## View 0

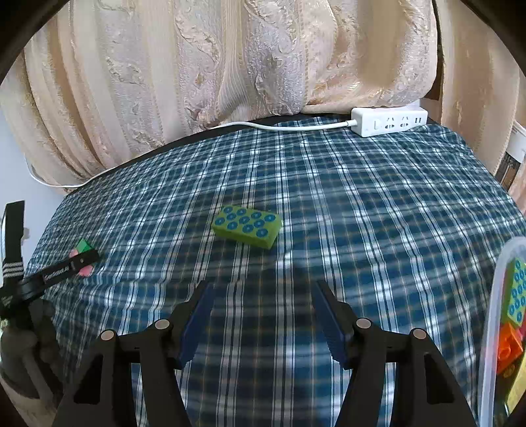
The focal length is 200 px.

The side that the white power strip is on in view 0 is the right.
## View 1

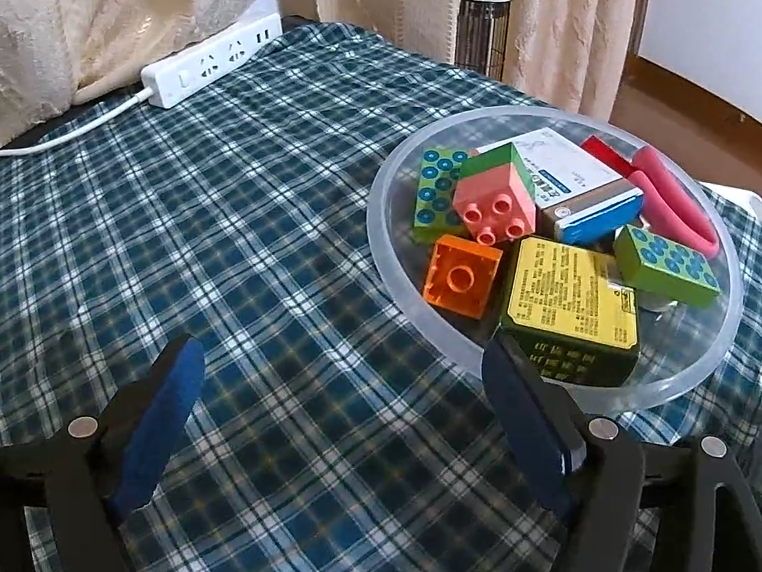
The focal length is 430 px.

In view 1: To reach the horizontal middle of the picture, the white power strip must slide right.
